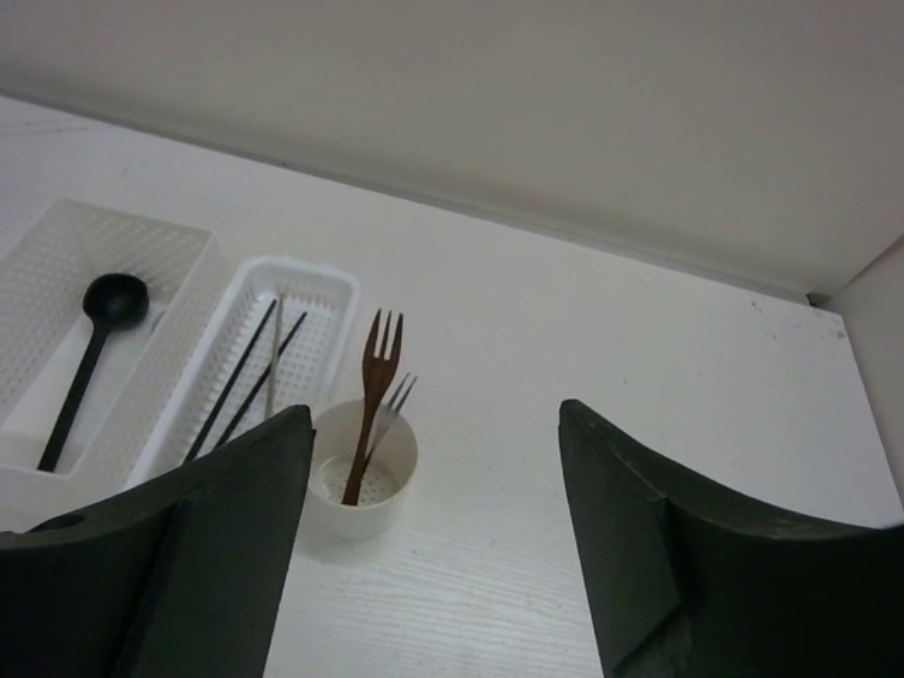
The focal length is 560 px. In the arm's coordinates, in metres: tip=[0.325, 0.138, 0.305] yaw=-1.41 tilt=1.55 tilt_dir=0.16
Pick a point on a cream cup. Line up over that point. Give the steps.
Cream cup: at (360, 517)
Going straight down, the gripper lands at: (379, 634)
Offset right in the image ≈ -0.019 m
Offset up in the image ≈ 0.052 m
Image right, in the arm's axes = (cos(yaw), sin(yaw)) = (cos(-1.41), sin(-1.41)) = (0.160, -0.987)
Image up, in the arm's axes = (-sin(yaw), cos(yaw)) = (0.987, 0.160)
Move = offset right * image right + offset up * image up = -0.019 * (0.160, -0.987) + 0.052 * (0.987, 0.160) = (0.048, 0.027) m
Target = tip + move = (0.325, 0.138) + (0.048, 0.027) = (0.373, 0.165) m
Length of the move = sqrt(0.048^2 + 0.027^2) = 0.055 m
Lined up before the move (within 0.02 m)? 0.055 >= 0.02, so no
